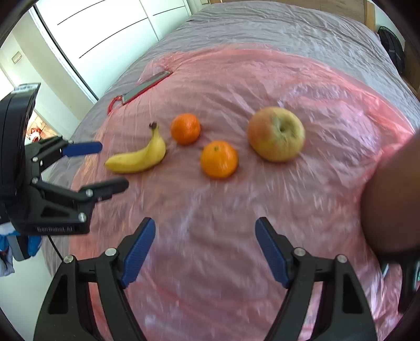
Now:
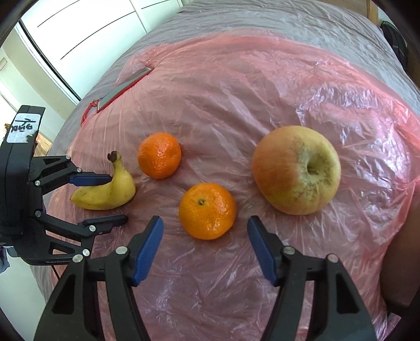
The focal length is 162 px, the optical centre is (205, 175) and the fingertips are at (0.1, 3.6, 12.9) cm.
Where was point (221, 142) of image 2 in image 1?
[227, 122]
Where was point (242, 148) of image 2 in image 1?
[242, 126]
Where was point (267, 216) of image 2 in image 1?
[258, 164]
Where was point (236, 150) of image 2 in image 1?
[237, 126]
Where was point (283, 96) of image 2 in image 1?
[270, 93]
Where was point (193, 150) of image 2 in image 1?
[208, 127]
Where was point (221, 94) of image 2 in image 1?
[228, 92]
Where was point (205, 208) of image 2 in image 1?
[218, 152]
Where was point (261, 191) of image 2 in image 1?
[253, 148]
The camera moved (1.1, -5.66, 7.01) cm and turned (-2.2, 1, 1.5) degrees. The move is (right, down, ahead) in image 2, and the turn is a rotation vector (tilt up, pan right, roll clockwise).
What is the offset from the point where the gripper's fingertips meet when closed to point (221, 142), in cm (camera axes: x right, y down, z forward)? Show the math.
Match in image 1: (227, 122)
Lens distortion: too large to triangulate
Depth ~ 15.1 cm
Right of the camera = (x - centre x) * depth / focal length = (221 - 205) * 15.1 / 162 = 1.5 cm
Down from the camera = (y - centre y) * depth / focal length = (142 - 175) * 15.1 / 162 = -3.1 cm
From the fingertips = (right, down, depth) - fingertips = (1.5, -3.1, 15.1) - (0.1, 3.6, 12.9) = (1.4, -6.7, 2.2) cm
Is that point where the fingertips would close? no
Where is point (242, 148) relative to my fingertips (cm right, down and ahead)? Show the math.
Match in image 1: (242, 126)
Lens distortion: too large to triangulate
Depth ~ 14.4 cm
Right of the camera = (x - centre x) * depth / focal length = (242 - 205) * 14.4 / 162 = 3.3 cm
Down from the camera = (y - centre y) * depth / focal length = (148 - 175) * 14.4 / 162 = -2.4 cm
From the fingertips = (right, down, depth) - fingertips = (3.3, -2.4, 14.4) - (0.1, 3.6, 12.9) = (3.2, -6.0, 1.5) cm
Is that point where the fingertips would close? no
